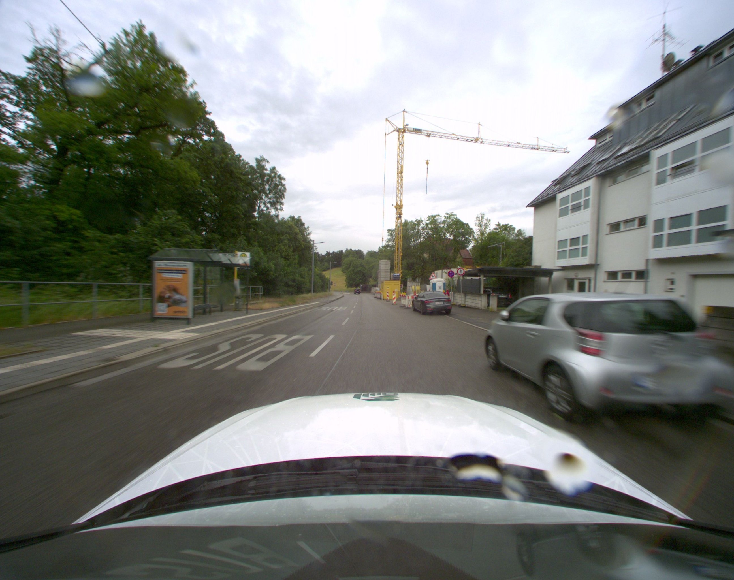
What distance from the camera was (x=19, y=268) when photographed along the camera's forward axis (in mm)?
11389

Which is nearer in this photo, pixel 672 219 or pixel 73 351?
pixel 73 351

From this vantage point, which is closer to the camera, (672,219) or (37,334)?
(37,334)

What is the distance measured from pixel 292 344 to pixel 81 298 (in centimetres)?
1089

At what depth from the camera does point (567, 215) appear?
18.4 meters

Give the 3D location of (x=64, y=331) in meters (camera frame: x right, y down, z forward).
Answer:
(-8.45, 1.16, 7.55)

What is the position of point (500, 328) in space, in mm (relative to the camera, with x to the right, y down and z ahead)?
(2277, 695, 4881)

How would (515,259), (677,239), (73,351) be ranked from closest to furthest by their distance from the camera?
(73,351) < (677,239) < (515,259)

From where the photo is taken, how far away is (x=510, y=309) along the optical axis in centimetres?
478

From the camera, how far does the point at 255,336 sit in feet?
28.4

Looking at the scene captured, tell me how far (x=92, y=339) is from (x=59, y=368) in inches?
100

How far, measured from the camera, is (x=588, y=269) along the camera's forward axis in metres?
17.3

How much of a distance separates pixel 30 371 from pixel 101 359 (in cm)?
92

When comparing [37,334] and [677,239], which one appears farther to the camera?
[677,239]

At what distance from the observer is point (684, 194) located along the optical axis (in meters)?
11.7

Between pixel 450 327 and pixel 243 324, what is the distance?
793cm

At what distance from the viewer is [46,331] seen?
294 inches

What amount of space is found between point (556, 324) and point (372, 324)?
29.2 ft

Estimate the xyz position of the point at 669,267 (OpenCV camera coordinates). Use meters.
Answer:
(13.79, -0.94, 12.76)

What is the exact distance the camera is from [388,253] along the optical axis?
2454 inches

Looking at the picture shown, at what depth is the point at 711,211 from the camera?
10815mm

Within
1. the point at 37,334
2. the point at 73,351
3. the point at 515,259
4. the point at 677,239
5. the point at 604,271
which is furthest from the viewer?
the point at 515,259

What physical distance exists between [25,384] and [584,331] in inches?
295
